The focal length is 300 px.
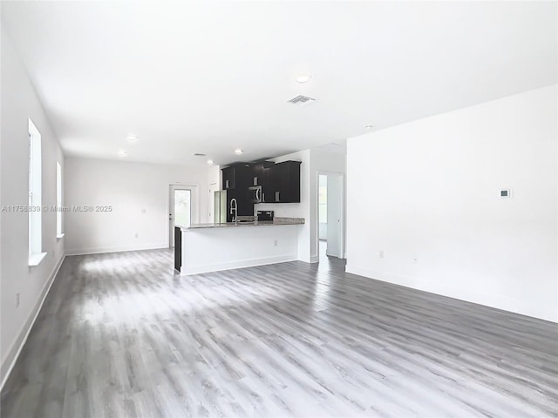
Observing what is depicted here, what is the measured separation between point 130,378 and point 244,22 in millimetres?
2651

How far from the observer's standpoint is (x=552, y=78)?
120 inches

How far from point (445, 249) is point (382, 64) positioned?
2.76 m

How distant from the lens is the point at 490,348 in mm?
2668

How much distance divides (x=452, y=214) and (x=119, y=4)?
4.26 metres

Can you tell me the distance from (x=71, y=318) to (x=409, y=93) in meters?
4.53

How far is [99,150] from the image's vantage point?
22.3 ft

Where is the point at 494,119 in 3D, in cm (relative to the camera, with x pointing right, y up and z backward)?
(263, 109, -368)

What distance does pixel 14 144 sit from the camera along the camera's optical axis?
2430 millimetres

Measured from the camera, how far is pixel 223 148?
6.62 m

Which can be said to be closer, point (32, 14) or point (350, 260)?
point (32, 14)

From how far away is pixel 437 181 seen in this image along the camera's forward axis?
14.1 ft

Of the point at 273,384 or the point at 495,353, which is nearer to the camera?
the point at 273,384

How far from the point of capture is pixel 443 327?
10.2 feet

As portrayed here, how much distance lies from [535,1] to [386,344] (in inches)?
109

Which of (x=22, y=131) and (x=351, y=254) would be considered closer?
(x=22, y=131)

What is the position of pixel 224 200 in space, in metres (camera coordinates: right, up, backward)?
(-1.56, 0.24, -8.67)

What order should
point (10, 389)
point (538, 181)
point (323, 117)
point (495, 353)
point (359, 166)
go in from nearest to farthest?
point (10, 389) < point (495, 353) < point (538, 181) < point (323, 117) < point (359, 166)

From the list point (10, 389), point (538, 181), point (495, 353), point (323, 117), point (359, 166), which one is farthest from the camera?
point (359, 166)

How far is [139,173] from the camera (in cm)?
875

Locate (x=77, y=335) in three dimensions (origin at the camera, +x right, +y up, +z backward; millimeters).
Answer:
(-1936, -1217, -2896)

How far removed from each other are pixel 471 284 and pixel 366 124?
105 inches

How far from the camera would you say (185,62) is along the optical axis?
268 centimetres
